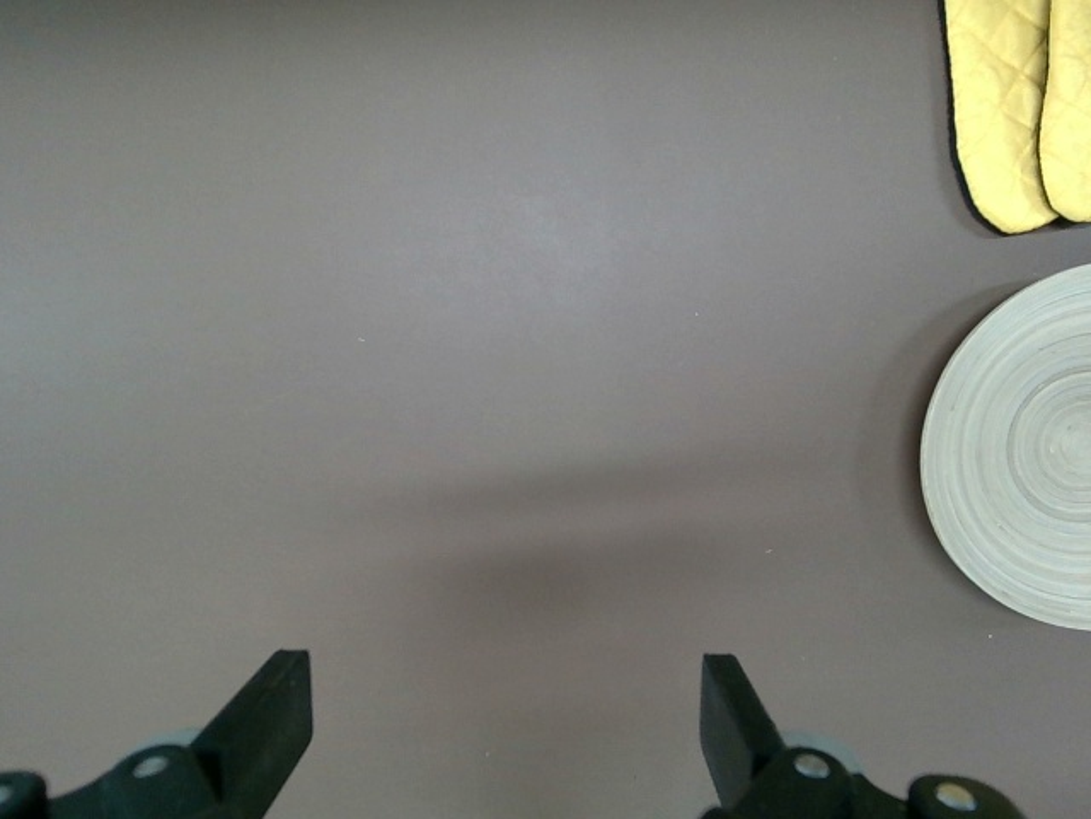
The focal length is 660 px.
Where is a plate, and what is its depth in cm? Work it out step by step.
Position in the image: (1006, 444)
Edge pixels: (1005, 301), (1005, 604)
Span in pixels = 604 − 301 = 303 px
Physical span ≈ 25.2 cm
Depth = focal length × physical span ÷ span in pixels = 660 × 25.2 ÷ 303 = 54.9 cm
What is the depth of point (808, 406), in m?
0.55
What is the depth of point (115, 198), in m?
0.54
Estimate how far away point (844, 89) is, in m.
0.52
